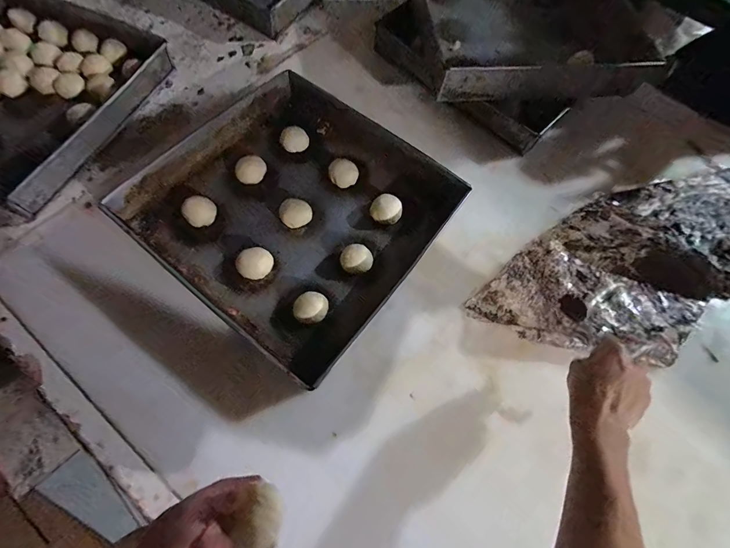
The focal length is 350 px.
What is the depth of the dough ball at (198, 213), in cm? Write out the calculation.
Edges: (180, 210), (217, 210)
Actual size ≈ 6.2 cm
Size in the image = 217 − 180 = 37 px
Distance from the camera = focal length × actual size ÷ size in the image = 350 × 6.2 ÷ 37 = 58.6 cm
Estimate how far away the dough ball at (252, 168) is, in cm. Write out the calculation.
Edges: (234, 170), (267, 169)
Actual size ≈ 5.7 cm
Size in the image = √((267 − 234)² + (170 − 169)²) = 33 px
Distance from the camera = focal length × actual size ÷ size in the image = 350 × 5.7 ÷ 33 = 60.5 cm
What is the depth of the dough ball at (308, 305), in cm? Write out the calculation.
Edges: (292, 307), (329, 307)
Actual size ≈ 5.5 cm
Size in the image = 329 − 292 = 37 px
Distance from the camera = focal length × actual size ÷ size in the image = 350 × 5.5 ÷ 37 = 52.0 cm
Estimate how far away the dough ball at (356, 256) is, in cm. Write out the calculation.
Edges: (339, 258), (373, 258)
Actual size ≈ 5.5 cm
Size in the image = 373 − 339 = 34 px
Distance from the camera = focal length × actual size ÷ size in the image = 350 × 5.5 ÷ 34 = 56.6 cm
